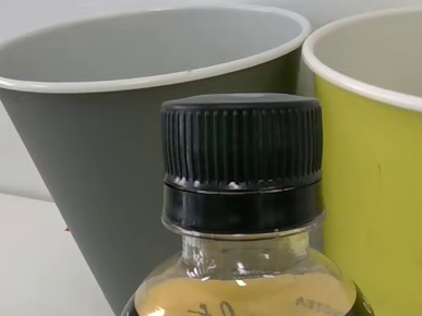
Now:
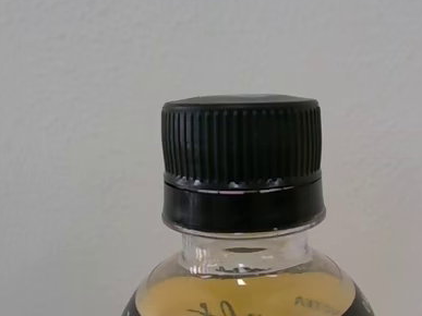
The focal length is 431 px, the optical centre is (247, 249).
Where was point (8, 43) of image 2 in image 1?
out of view
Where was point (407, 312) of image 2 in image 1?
out of view
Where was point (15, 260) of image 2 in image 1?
out of view
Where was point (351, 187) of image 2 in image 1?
out of view
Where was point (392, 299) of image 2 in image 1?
out of view
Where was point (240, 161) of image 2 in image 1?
moved
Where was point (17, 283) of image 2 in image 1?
out of view
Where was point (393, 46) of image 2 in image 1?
out of view
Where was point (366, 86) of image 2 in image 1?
out of view
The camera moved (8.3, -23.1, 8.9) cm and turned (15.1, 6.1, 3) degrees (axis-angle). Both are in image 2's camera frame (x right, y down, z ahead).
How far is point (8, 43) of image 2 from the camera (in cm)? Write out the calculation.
In image 1: out of view, so can't triangulate
Depth by eye ≈ 20.2 cm
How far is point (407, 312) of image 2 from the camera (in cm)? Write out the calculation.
In image 1: out of view, so can't triangulate
Depth by eye ≈ 20.6 cm
